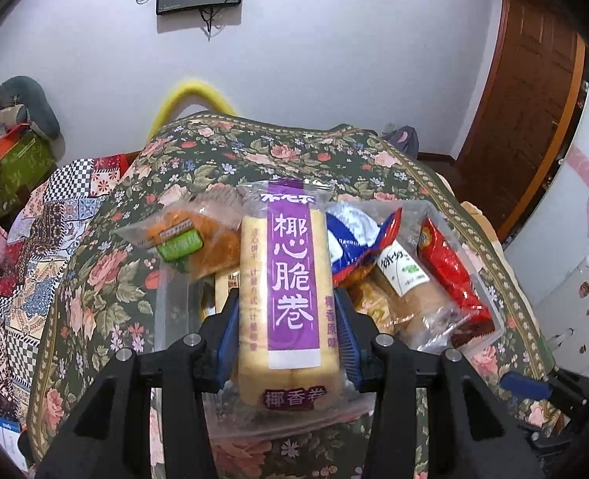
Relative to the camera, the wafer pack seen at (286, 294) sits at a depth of 97 millimeters.
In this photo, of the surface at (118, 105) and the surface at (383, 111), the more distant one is the surface at (383, 111).
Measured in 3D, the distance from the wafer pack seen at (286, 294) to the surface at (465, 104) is 2241 millimeters.
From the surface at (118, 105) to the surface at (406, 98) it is 1774 millimeters.
